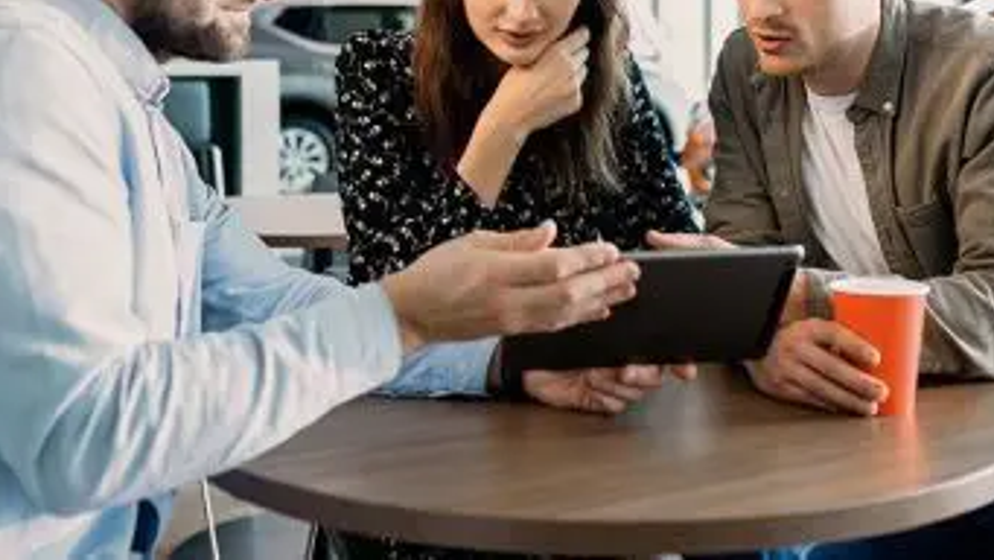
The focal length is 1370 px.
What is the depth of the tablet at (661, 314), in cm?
124.7
